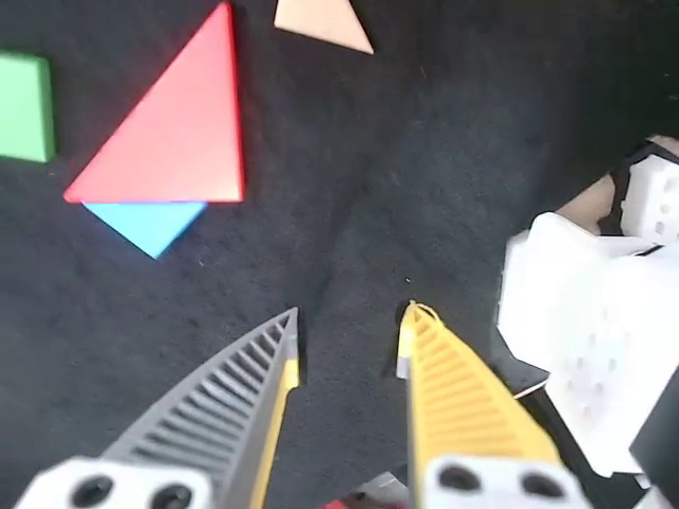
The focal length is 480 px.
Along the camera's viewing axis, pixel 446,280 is 8.5 inches out.
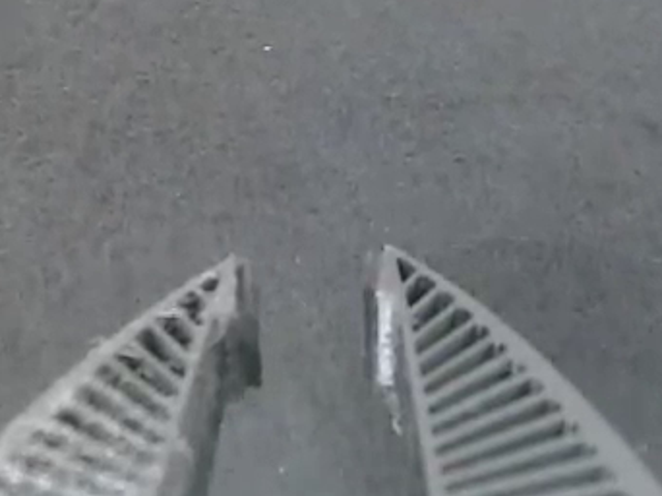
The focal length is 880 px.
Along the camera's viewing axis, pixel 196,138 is 8.3 inches out.
